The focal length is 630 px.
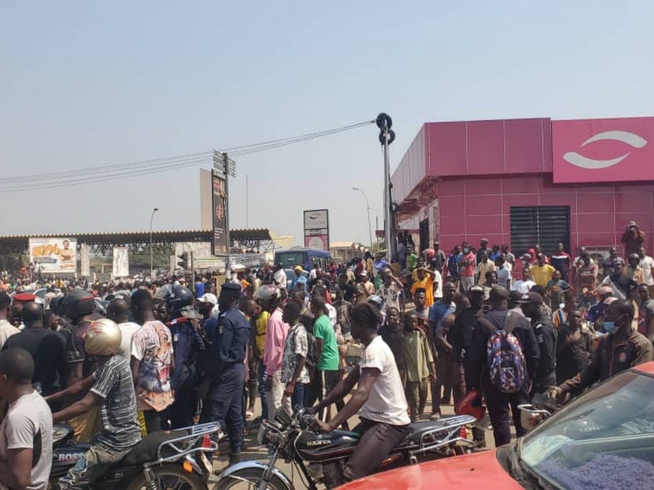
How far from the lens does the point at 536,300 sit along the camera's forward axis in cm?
731

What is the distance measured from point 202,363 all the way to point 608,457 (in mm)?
4598

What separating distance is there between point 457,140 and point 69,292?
1474cm

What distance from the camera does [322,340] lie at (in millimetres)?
7418

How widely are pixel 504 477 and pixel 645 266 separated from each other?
12.3 metres

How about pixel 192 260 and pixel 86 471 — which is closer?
pixel 86 471

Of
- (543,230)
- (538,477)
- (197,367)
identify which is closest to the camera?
(538,477)

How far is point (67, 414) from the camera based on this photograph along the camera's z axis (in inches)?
167

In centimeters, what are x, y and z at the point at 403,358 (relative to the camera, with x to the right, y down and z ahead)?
(95, 141, 783)

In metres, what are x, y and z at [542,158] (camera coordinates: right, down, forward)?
(7.21, -2.90, 21.03)

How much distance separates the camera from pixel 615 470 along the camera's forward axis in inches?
107

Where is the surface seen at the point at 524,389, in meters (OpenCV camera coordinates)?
(1.83, 1.35, 5.85)

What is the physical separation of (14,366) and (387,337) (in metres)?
5.05

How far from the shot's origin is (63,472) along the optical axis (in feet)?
14.1

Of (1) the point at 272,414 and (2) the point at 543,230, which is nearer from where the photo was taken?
(1) the point at 272,414

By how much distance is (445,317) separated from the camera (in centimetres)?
882

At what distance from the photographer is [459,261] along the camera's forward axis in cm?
1749

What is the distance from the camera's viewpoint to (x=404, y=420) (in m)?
4.42

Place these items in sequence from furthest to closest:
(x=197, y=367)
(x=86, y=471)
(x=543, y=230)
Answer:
1. (x=543, y=230)
2. (x=197, y=367)
3. (x=86, y=471)

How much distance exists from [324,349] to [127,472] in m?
3.33

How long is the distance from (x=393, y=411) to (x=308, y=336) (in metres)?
3.22

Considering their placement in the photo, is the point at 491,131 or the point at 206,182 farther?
the point at 206,182

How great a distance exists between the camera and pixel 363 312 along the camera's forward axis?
4510 millimetres
